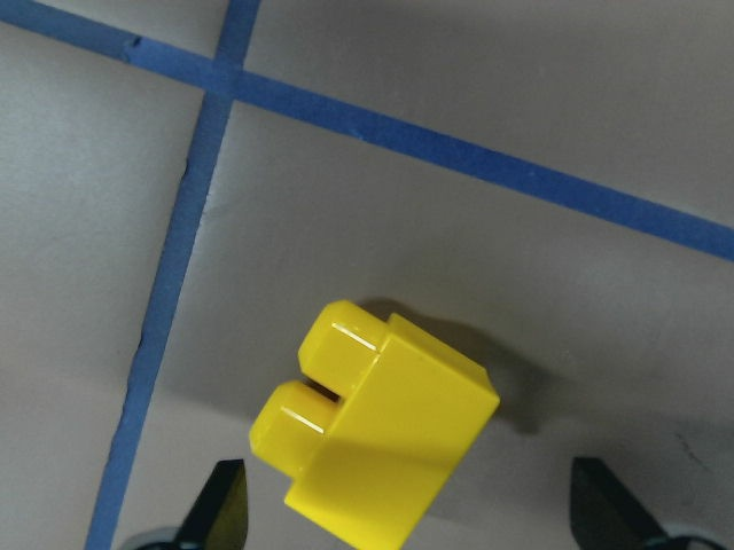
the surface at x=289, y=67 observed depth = 16.8cm
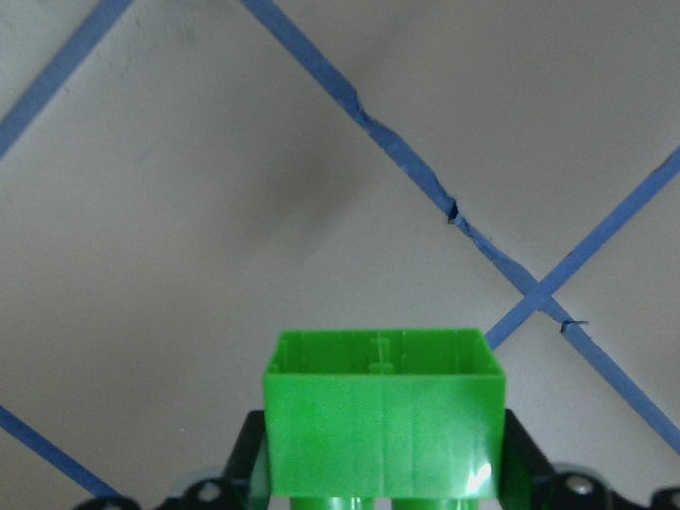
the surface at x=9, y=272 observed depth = 23.7cm
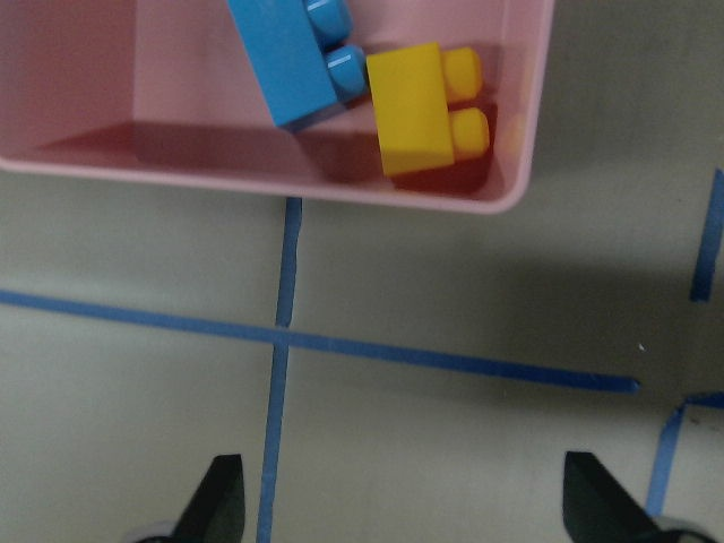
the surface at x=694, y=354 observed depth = 30.1cm
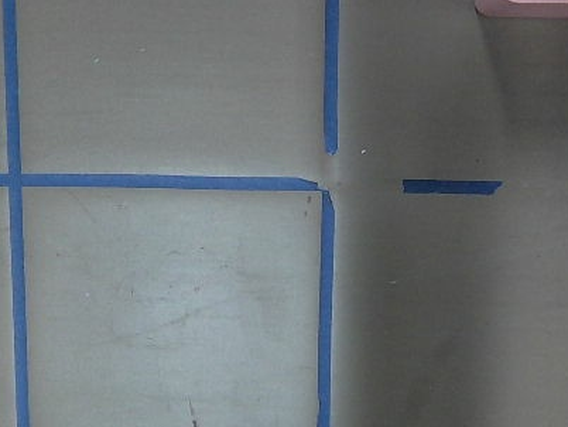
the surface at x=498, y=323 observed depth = 49.6cm
